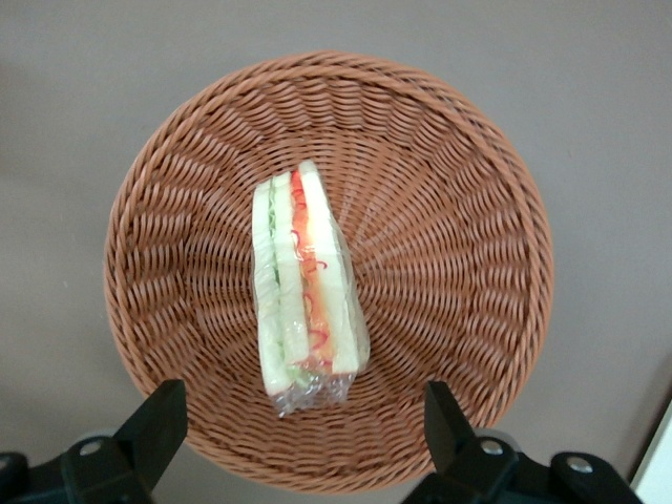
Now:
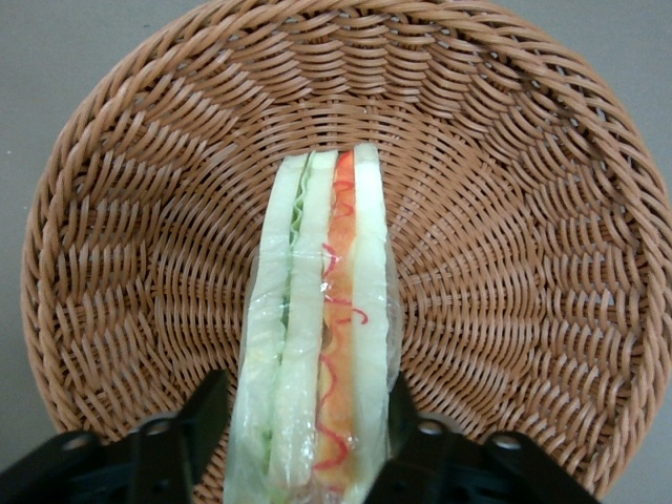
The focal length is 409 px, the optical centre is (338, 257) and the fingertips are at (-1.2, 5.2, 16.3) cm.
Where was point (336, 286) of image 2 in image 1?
[304, 252]
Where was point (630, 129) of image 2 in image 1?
[496, 132]
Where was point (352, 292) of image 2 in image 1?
[314, 252]
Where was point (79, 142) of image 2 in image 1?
[124, 212]
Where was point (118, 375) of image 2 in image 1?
[184, 367]
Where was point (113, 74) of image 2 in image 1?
[135, 163]
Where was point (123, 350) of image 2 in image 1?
[183, 350]
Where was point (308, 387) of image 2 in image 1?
[299, 312]
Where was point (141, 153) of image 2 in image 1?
[162, 210]
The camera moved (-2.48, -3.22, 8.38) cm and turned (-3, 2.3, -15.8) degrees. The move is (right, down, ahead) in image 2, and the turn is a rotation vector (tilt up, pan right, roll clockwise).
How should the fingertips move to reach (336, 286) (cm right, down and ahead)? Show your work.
Match in image 1: (304, 252)
Lens distortion: small
With the camera's turn undone = (304, 252) rotated by (3, -2.3, 15.8) degrees = (293, 219)
Shift in y = 219 - 286 = -67 px
Pixels from centre = 219 - 257 = -38 px
Depth = (focal length · move down - pixels from centre · move ahead) / shift = (409 · (-3.22) - (-38) · 8.38) / (-67) = (-1316.98 - (-318.44)) / (-67) = -998.54 / (-67) = 14.9 cm
Right of the camera = (x - centre x) · depth / focal length = (336 - 338) · 14.9 / 409 = -0.1 cm
Down from the camera = (y - centre y) · depth / focal length = (286 - 257) · 14.9 / 409 = 1.1 cm
Offset = (right, down, depth) - fingertips = (-0.1, 1.1, 14.9) - (-1.2, 5.2, 16.3) = (1.1, -4.1, -1.4) cm
Between the fingers? no
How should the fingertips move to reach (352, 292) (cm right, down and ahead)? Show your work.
Match in image 1: (314, 252)
Lens distortion: small
With the camera's turn undone = (314, 252) rotated by (3, -2.3, 15.8) degrees = (303, 222)
Shift in y = 222 - 292 = -70 px
Pixels from centre = 222 - 257 = -35 px
Depth = (focal length · move down - pixels from centre · move ahead) / shift = (409 · (-3.22) - (-35) · 8.38) / (-70) = (-1316.98 - (-293.3)) / (-70) = -1023.68 / (-70) = 14.6 cm
Right of the camera = (x - centre x) · depth / focal length = (352 - 338) · 14.6 / 409 = 0.5 cm
Down from the camera = (y - centre y) · depth / focal length = (292 - 257) · 14.6 / 409 = 1.2 cm
Offset = (right, down, depth) - fingertips = (0.5, 1.2, 14.6) - (-1.2, 5.2, 16.3) = (1.7, -4.0, -1.7) cm
Between the fingers? no
